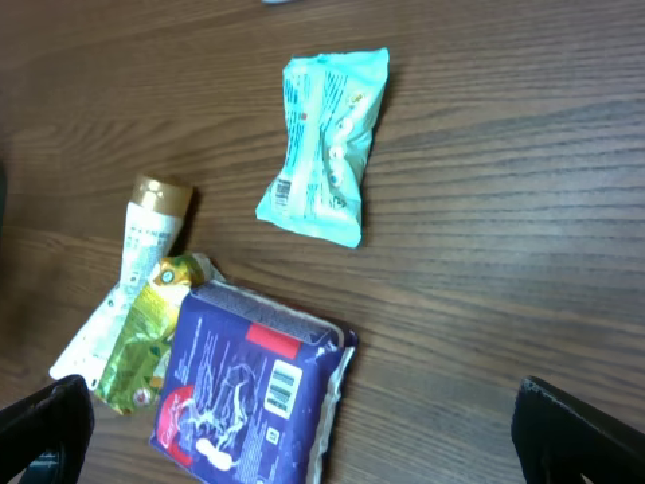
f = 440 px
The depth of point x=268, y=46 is 35.6 centimetres.
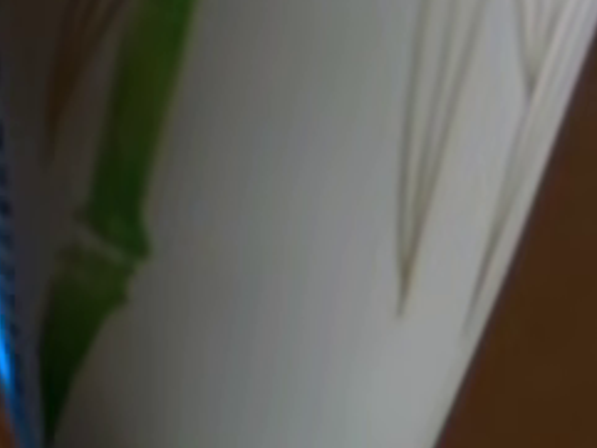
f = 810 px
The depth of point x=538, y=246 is 25.0 centimetres.
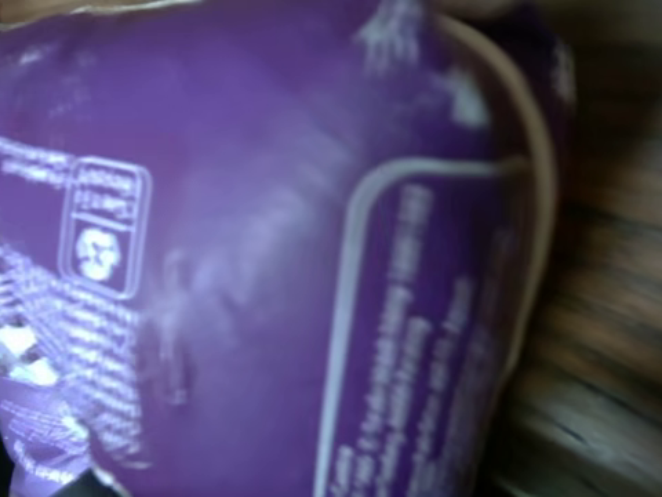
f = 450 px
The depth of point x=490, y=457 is 9.1 centimetres.
